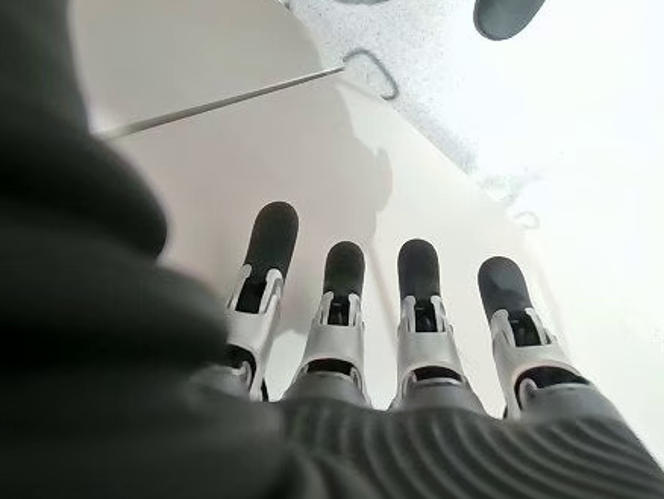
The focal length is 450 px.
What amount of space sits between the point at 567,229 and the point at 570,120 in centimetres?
12.2

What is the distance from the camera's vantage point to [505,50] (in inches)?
18.56

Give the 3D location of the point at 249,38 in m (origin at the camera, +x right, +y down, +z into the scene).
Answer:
(-0.053, -0.135, 0.295)

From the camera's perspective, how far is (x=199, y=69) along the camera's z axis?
217 mm

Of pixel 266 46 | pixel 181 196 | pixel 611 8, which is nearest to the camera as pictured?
pixel 181 196

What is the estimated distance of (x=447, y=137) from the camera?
0.513 m

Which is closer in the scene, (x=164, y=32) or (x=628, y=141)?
(x=164, y=32)

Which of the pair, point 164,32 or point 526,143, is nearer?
point 164,32

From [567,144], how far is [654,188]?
106 millimetres

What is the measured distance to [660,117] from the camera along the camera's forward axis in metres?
0.462

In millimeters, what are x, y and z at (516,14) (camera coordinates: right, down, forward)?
(181, -230, 444)

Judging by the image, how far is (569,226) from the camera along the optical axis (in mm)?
515

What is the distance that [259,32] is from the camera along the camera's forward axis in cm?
32.0

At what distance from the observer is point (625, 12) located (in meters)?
0.439

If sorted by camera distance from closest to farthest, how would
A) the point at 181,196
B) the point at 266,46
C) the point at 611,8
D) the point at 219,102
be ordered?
the point at 181,196, the point at 219,102, the point at 266,46, the point at 611,8

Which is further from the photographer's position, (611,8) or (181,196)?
(611,8)

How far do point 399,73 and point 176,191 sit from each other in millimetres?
414

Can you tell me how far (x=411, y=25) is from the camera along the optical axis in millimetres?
481

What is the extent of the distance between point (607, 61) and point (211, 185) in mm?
468

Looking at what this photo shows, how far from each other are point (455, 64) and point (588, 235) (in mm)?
247

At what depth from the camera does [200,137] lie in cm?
17.7

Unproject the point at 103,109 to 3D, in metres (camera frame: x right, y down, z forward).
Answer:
(-0.073, -0.044, 0.147)

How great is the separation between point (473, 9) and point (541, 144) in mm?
158
